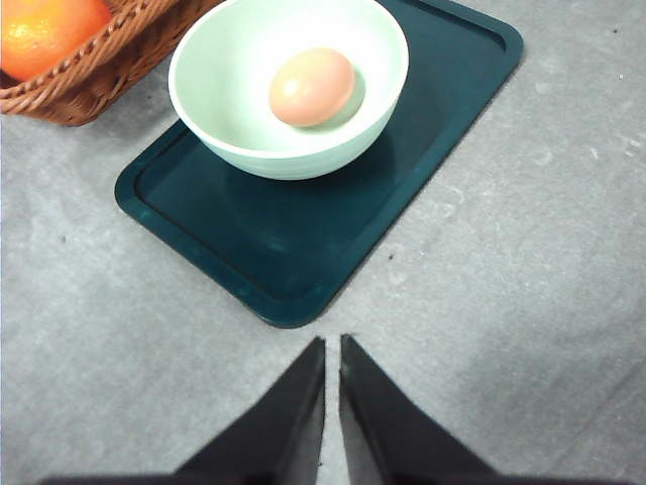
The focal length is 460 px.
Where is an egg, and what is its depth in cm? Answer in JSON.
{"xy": [311, 88], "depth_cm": 27.3}
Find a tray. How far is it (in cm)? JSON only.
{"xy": [304, 244], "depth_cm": 27.2}
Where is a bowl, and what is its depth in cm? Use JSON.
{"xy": [288, 141], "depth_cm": 29.9}
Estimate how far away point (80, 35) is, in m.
0.294
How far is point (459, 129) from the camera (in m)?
0.295
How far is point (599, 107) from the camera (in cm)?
30.3
